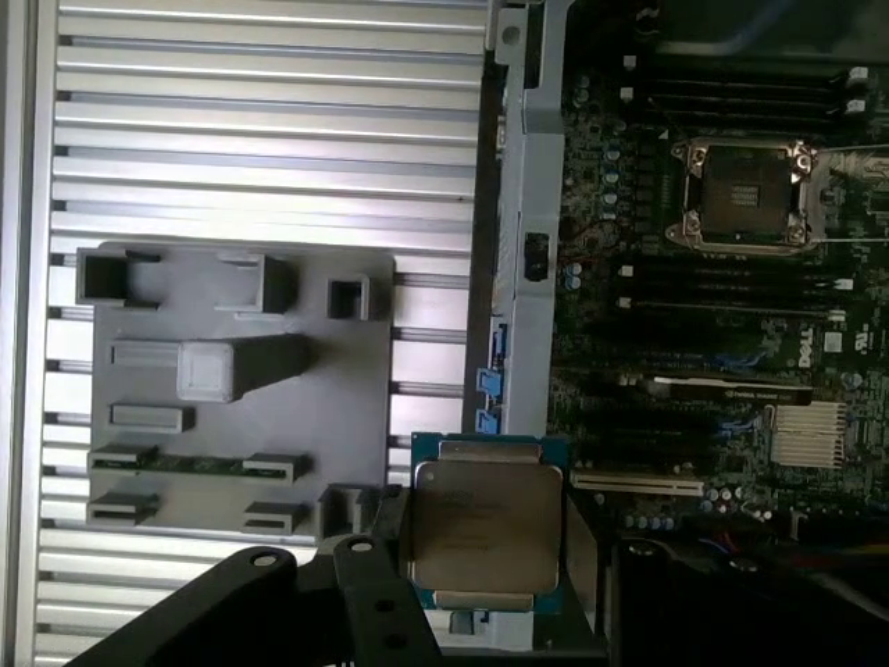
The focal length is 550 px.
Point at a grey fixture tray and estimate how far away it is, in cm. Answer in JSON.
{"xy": [242, 357], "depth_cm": 27.3}
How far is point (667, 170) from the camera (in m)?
0.367
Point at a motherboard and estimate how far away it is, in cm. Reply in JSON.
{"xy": [720, 381], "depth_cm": 30.3}
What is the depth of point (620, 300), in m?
0.354
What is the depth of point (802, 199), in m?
0.361
